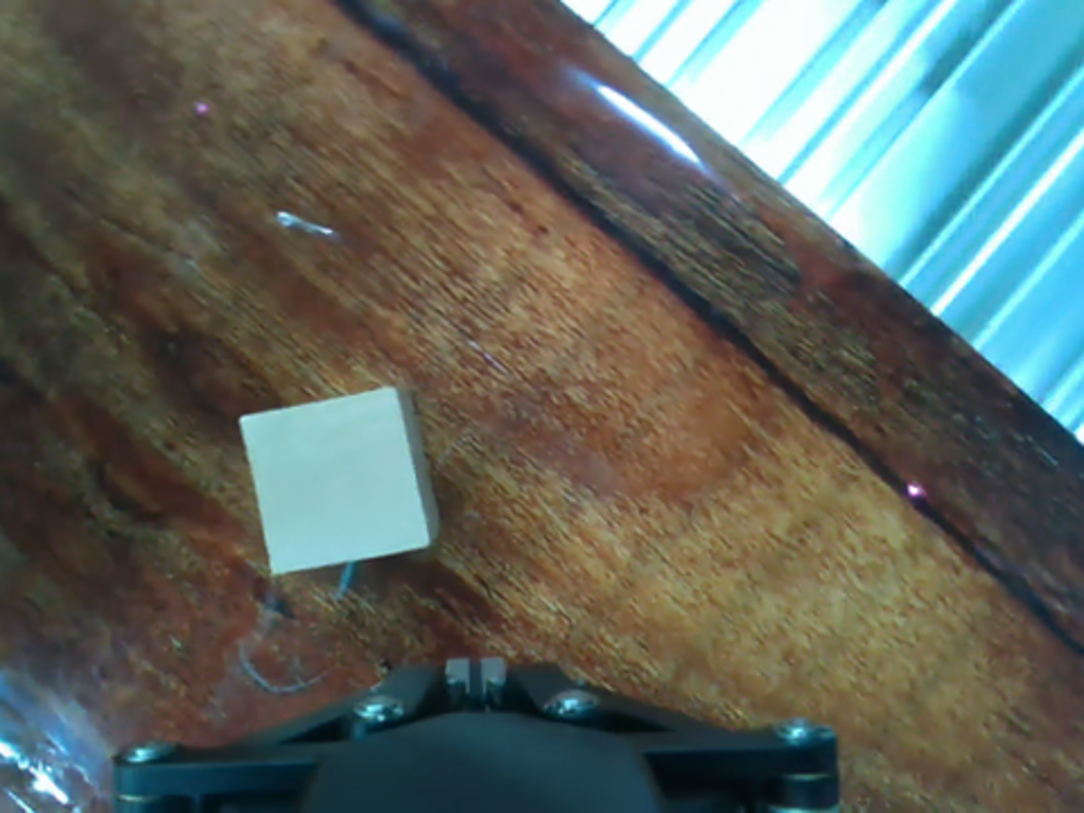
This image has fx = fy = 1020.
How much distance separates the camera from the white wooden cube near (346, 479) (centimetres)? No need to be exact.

roughly 37 cm

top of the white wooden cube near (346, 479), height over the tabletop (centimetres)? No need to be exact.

roughly 6 cm

